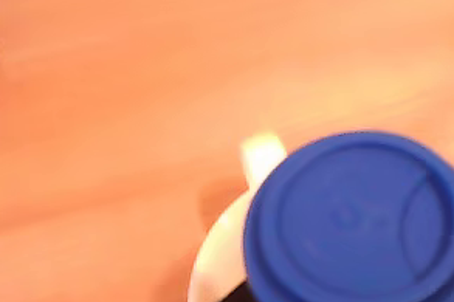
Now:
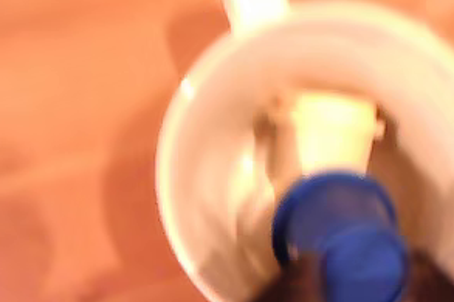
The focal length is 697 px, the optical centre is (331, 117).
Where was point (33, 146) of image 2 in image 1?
[85, 301]
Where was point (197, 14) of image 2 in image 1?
[223, 190]
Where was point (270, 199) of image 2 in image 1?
out of view
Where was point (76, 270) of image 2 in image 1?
out of view
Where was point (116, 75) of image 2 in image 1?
[157, 239]
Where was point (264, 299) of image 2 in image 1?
on the gripper
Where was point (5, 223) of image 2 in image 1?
out of view
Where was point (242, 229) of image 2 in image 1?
out of view
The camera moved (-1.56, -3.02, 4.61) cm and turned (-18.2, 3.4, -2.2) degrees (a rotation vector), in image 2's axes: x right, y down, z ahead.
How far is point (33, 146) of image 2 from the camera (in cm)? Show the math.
Match in image 1: (85, 301)
Lens distortion: small
With the camera's turn undone = (85, 301) rotated by (18.2, -3.4, 2.2) degrees = (43, 67)
Disparity in y = 67 − 146 = -79 px
Pixels from centre = 67 − 117 = -50 px
Depth = (focal length × move down − pixels from centre × move ahead) / disparity = (697 × (-3.02) − (-50) × 4.61) / (-79) = (-2104.94 − (-230.5)) / (-79) = -1874.44 / (-79) = 23.7 cm
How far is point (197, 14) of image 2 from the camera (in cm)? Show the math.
Match in image 1: (223, 190)
Lens distortion: small
With the camera's turn undone = (223, 190) rotated by (18.2, -3.4, 2.2) degrees = (179, -40)
Disparity in y = -40 − 14 = -54 px
Pixels from centre = -40 − 117 = -157 px
Depth = (focal length × move down − pixels from centre × move ahead) / disparity = (697 × (-3.02) − (-157) × 4.61) / (-54) = (-2104.94 − (-723.77)) / (-54) = -1381.17 / (-54) = 25.6 cm
